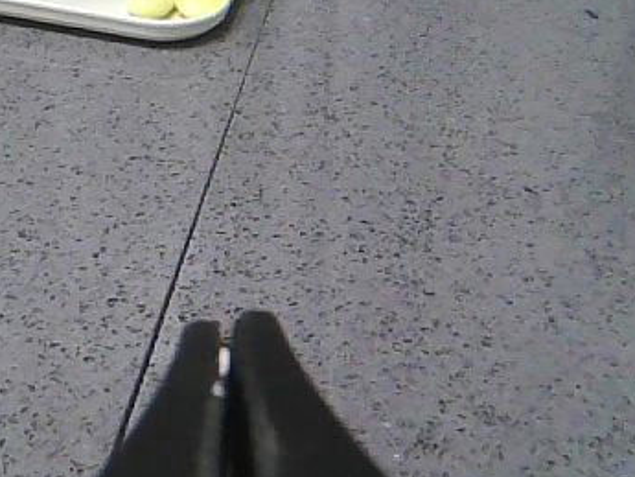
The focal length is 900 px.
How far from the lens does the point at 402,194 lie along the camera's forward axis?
359 millimetres

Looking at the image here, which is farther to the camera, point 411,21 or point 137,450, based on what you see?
point 411,21

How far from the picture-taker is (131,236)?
0.319m

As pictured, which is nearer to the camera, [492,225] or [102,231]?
[102,231]

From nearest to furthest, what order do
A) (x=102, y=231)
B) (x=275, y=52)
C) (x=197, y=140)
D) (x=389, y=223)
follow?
(x=102, y=231) → (x=389, y=223) → (x=197, y=140) → (x=275, y=52)

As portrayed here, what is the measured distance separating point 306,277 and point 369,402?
5.4 centimetres

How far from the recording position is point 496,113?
414 mm

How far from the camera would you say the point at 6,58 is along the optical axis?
0.401 m

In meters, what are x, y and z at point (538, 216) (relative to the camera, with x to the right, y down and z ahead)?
(0.084, -0.009, 0.360)

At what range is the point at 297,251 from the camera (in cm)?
32.6

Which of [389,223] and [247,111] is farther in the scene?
[247,111]

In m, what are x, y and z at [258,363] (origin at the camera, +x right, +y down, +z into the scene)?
(-0.006, 0.013, 0.100)

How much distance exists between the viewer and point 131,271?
306 mm

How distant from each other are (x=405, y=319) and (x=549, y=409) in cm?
5.0

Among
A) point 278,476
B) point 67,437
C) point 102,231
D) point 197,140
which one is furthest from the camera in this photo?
point 197,140

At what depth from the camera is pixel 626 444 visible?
11.09 inches

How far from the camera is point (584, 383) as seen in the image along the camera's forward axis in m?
0.298

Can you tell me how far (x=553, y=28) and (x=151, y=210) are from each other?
261 millimetres

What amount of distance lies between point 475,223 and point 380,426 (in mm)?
107

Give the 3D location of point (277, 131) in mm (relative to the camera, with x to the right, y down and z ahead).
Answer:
(-17, -45, 382)

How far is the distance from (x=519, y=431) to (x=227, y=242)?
0.373ft

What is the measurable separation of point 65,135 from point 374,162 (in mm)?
127

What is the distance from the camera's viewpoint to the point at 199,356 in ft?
0.334
